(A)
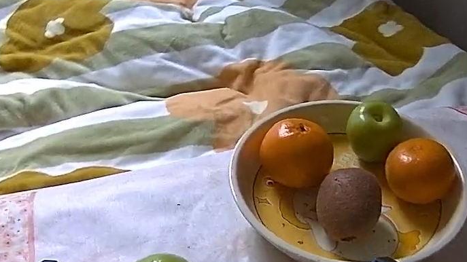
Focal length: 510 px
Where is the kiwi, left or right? right
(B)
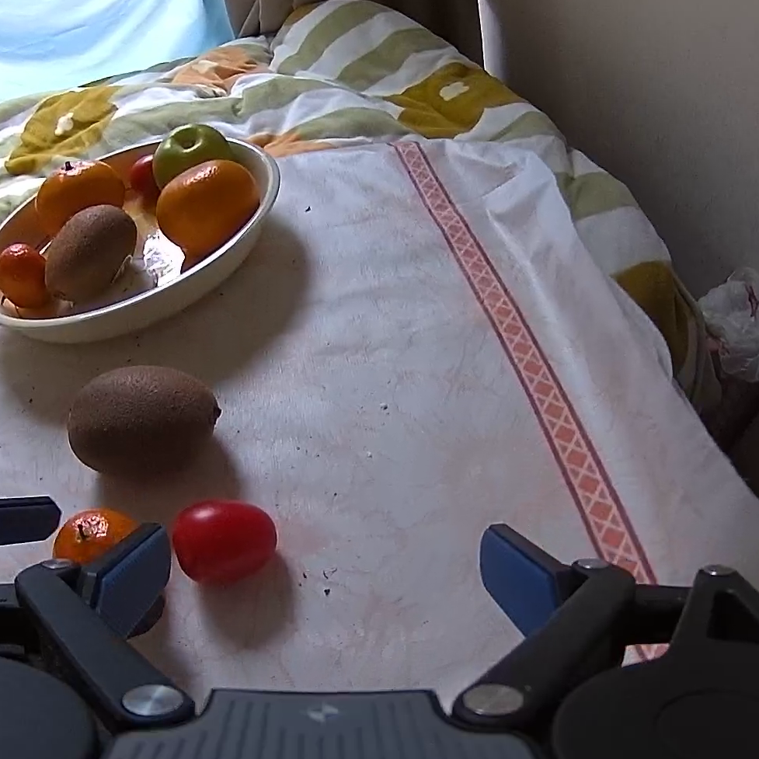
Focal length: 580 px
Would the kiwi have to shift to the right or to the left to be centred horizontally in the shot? right
